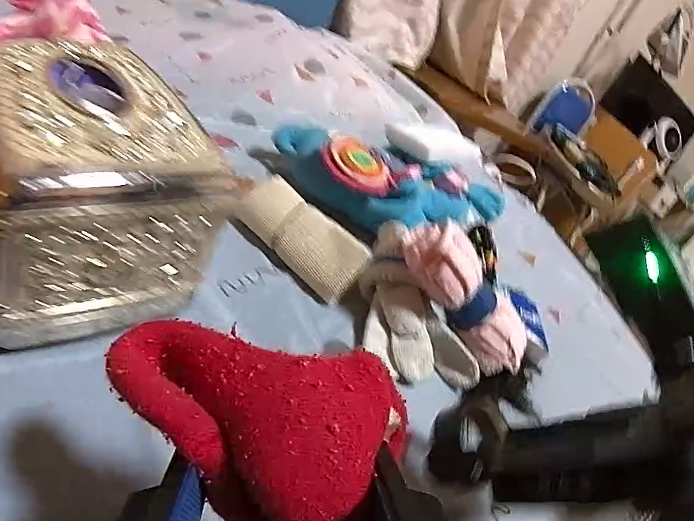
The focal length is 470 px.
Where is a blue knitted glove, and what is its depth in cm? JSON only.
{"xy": [386, 208], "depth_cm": 36.7}
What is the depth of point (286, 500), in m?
0.094
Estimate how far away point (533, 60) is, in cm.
121.2
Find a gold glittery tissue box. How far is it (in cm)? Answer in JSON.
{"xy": [89, 208], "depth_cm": 16.4}
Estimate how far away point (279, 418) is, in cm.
10.3
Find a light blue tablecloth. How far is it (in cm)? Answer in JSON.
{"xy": [57, 469], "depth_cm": 17.9}
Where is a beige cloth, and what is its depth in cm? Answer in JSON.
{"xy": [307, 241], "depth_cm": 31.7}
